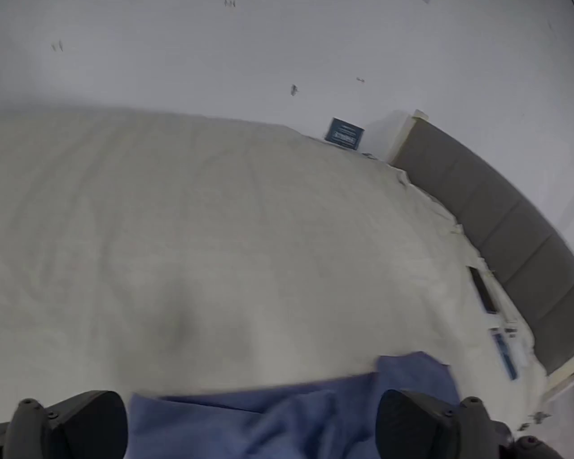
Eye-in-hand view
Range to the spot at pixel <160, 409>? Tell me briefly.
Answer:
0.177m, roughly.
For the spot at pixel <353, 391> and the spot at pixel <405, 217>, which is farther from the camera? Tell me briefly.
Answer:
The more distant is the spot at pixel <405, 217>.
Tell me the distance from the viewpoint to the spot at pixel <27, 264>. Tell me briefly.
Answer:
Somewhere near 0.214m.
